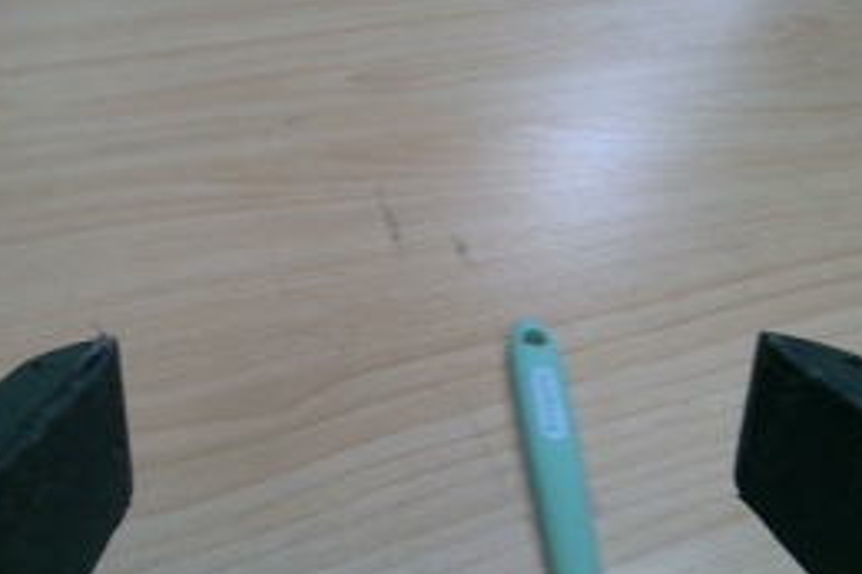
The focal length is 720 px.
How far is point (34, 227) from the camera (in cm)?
25.7
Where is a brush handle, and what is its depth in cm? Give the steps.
Position in the image: (558, 502)
Edges: (539, 530), (594, 520)
Size in the image = sqrt((594 - 539)^2 + (530 - 520)^2) = 56 px
Physical size: about 1.4 cm
Depth = focal length * physical size / size in the image = 720 * 1.4 / 56 = 18.0 cm
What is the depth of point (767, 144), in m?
0.30
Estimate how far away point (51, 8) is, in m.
0.37
